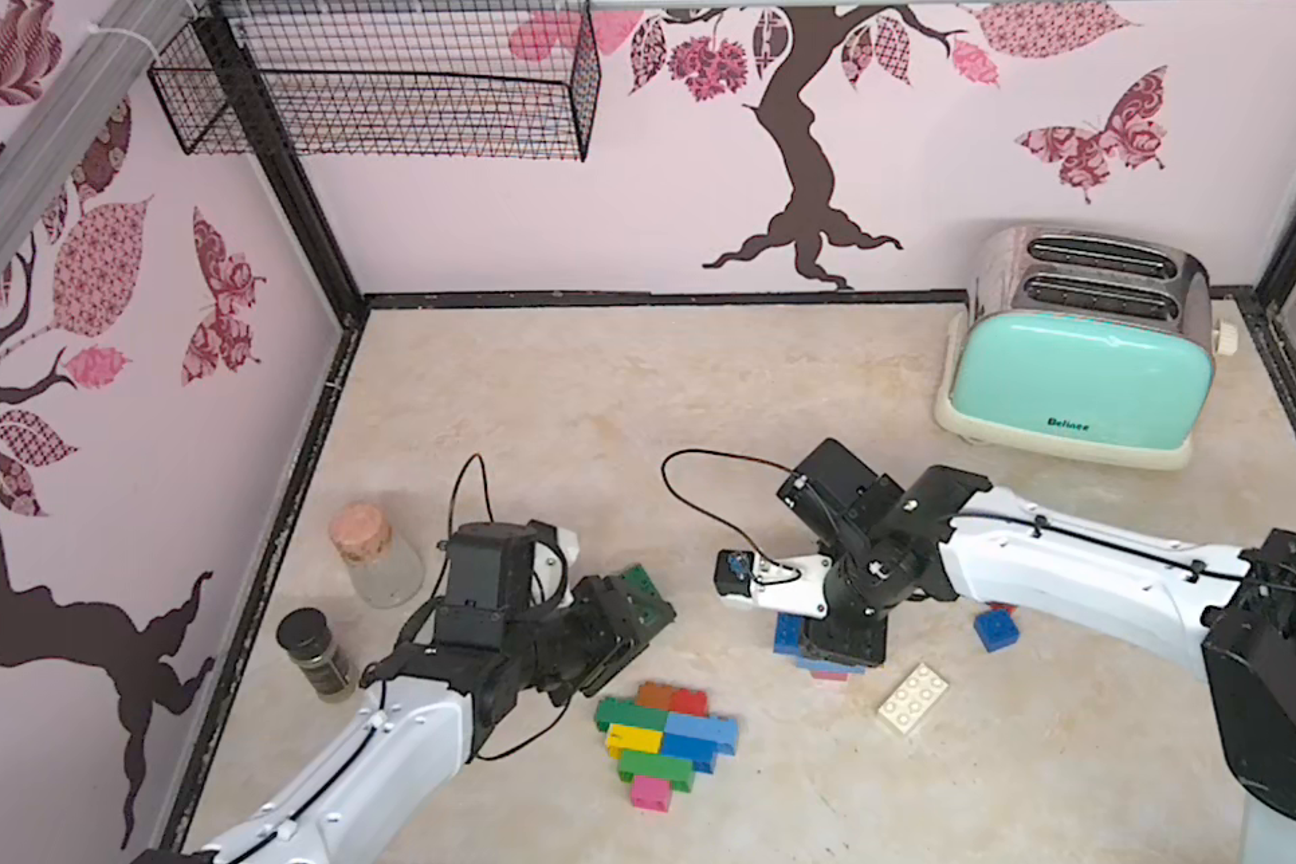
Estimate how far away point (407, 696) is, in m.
0.592
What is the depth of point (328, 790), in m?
0.498
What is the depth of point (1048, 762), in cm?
87.4
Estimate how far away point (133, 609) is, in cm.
85.2
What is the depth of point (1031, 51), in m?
1.044
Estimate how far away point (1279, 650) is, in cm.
47.8
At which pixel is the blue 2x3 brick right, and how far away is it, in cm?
(702, 754), 85.0 cm
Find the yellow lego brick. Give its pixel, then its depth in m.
(619, 739), 0.852 m
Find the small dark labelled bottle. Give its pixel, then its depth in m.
(303, 632), 0.838 m
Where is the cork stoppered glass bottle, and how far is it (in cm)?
(384, 565), 91.7 cm
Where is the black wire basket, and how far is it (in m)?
(372, 55), 0.968 m
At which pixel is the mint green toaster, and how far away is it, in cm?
(1095, 345), 95.7 cm
